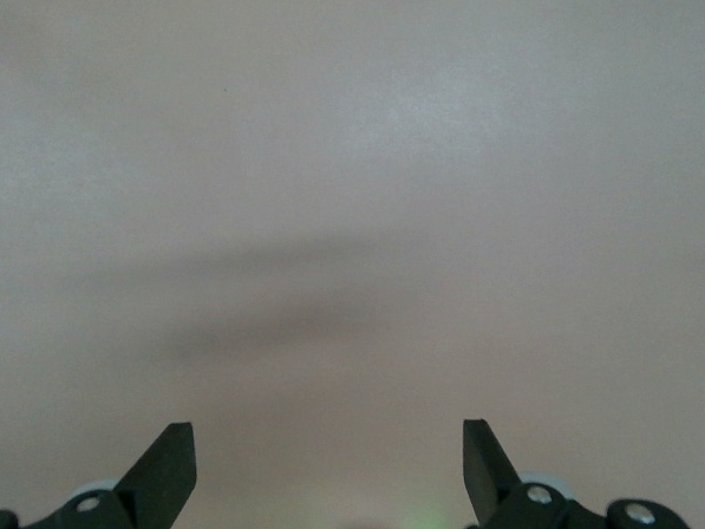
1. How far off is pixel x=619, y=410 from whoever took this picture?
64.8 centimeters
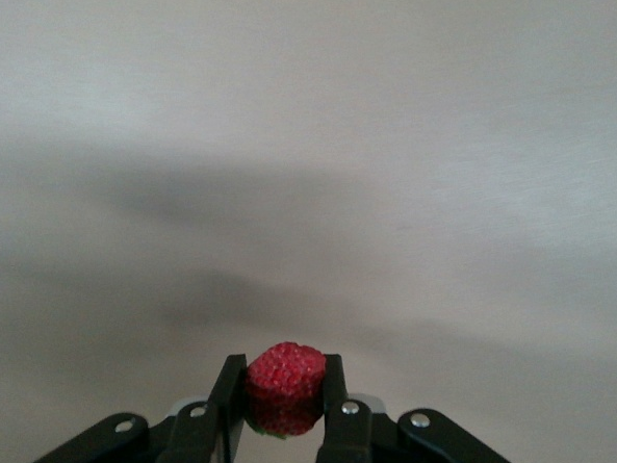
2. How far off is pixel x=257, y=226 from whoever took this picture?
24.7 centimeters
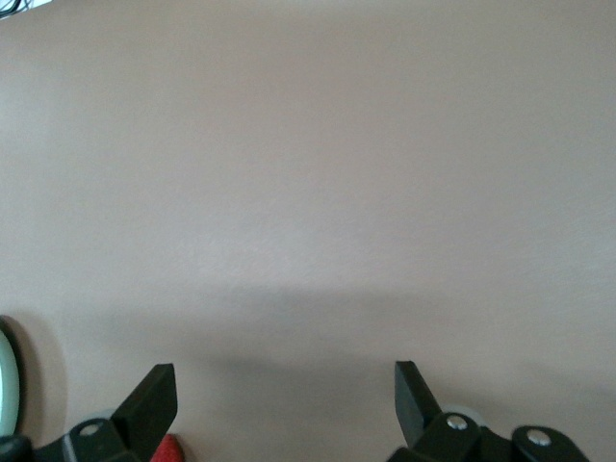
3. How far off is pixel x=589, y=270 from whoever took this picture?
20.1 centimeters
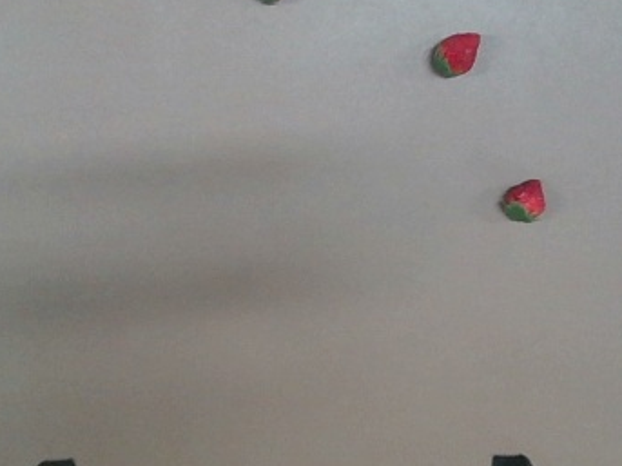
4. How far off is pixel x=191, y=321 from whoever took this picture?
63.0 centimeters
